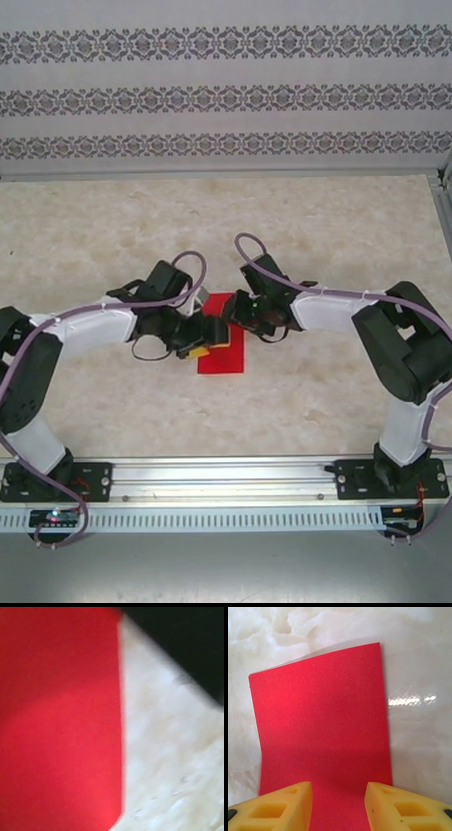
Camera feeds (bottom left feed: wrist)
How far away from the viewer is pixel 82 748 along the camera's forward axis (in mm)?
146

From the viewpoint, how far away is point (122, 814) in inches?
7.18

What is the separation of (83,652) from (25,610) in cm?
2.9

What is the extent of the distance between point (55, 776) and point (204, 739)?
4.72 inches

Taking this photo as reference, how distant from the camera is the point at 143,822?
201 mm

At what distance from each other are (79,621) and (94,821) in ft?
0.316

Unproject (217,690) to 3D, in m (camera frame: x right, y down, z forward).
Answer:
(0.019, -0.005, 0.062)

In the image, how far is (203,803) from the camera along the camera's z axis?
25.3 centimetres

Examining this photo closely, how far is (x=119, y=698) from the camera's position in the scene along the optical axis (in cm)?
15.3

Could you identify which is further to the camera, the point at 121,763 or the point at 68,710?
the point at 121,763

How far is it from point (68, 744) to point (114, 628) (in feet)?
0.168

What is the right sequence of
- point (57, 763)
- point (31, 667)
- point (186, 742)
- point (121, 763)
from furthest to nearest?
point (186, 742) > point (121, 763) > point (57, 763) > point (31, 667)

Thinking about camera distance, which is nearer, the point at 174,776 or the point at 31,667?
the point at 31,667

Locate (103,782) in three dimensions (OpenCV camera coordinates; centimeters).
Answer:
(-0.4, 3.1, 16.3)

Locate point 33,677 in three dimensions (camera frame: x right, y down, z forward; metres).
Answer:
(-0.027, -0.014, 0.116)

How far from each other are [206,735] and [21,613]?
15.3cm

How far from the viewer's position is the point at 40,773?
5.18 inches

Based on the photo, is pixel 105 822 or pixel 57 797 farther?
pixel 105 822

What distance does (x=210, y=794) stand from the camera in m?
0.256

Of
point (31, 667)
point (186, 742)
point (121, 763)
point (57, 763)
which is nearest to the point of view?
point (31, 667)

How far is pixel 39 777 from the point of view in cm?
13.1

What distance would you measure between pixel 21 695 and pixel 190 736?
0.123m

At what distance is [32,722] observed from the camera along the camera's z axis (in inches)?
4.77
